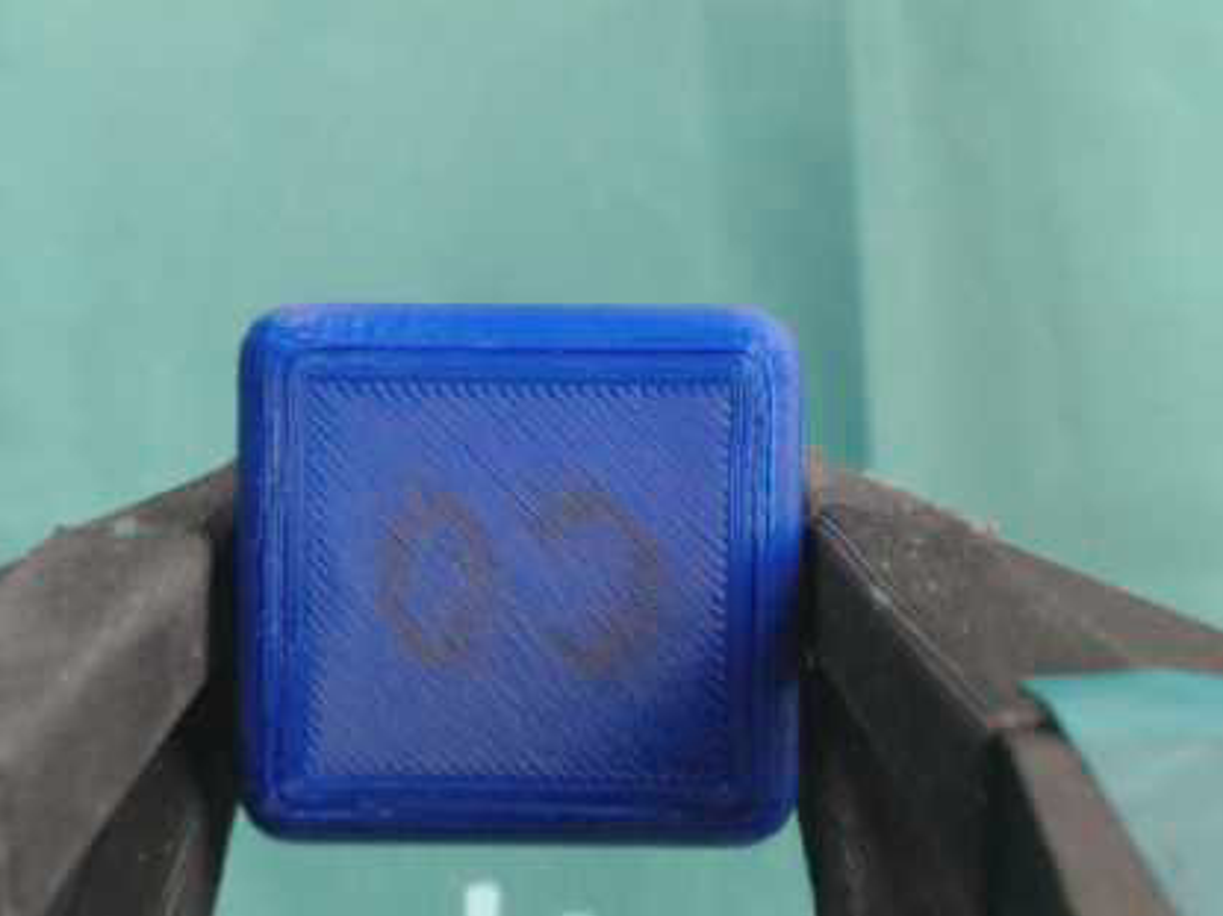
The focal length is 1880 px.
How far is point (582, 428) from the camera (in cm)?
14.0
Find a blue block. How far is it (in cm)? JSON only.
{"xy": [526, 516], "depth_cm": 14.0}
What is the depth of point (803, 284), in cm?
46.3
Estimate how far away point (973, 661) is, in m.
0.111
